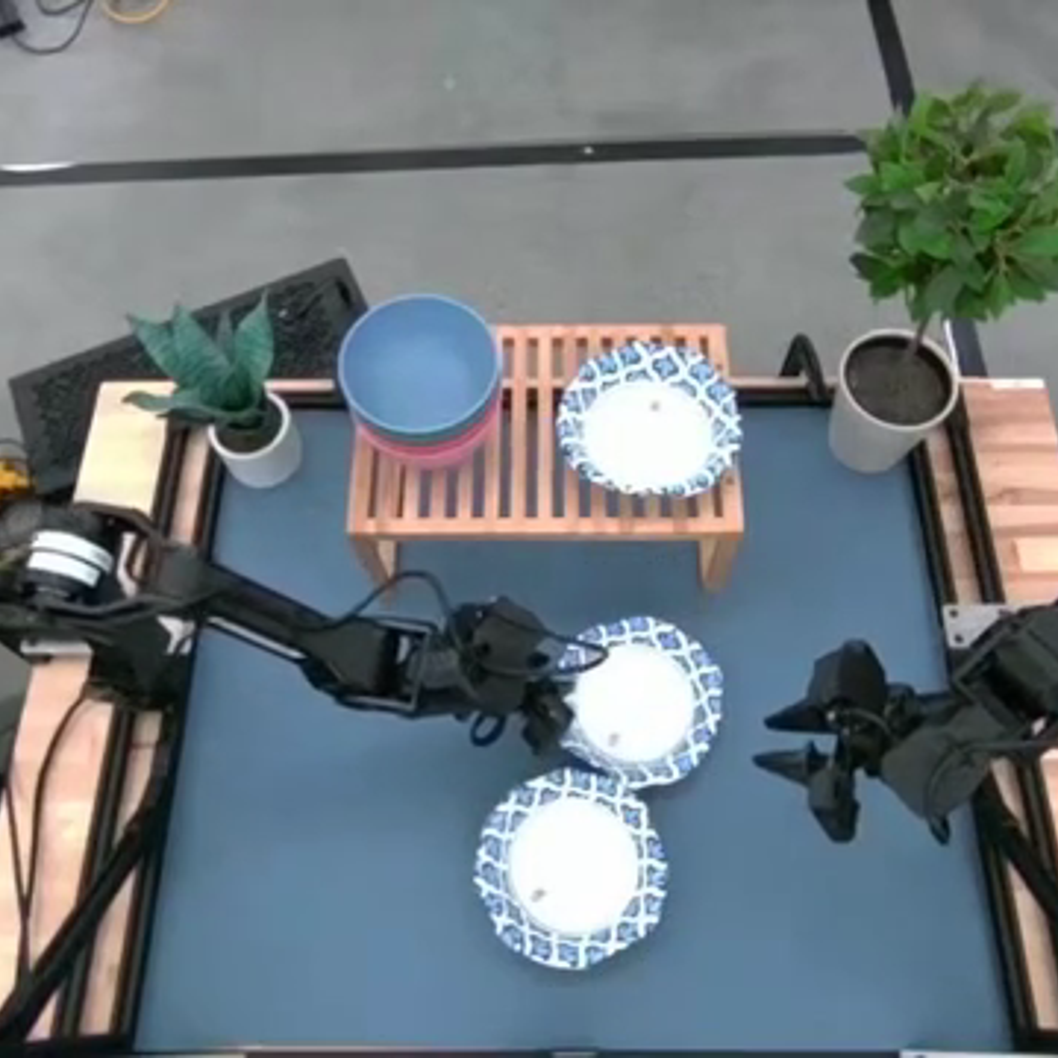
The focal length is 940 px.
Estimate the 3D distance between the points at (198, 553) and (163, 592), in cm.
3.8
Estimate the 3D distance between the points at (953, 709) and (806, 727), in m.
0.17
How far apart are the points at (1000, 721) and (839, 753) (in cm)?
13.4
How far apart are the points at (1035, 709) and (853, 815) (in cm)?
15.8
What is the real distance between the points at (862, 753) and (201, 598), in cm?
53.2
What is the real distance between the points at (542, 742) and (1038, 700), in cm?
42.3
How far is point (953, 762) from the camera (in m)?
0.65
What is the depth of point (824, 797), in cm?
71.7
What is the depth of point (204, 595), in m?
0.69
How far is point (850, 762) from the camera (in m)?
0.76
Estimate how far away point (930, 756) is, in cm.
65.3
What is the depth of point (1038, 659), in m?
0.67
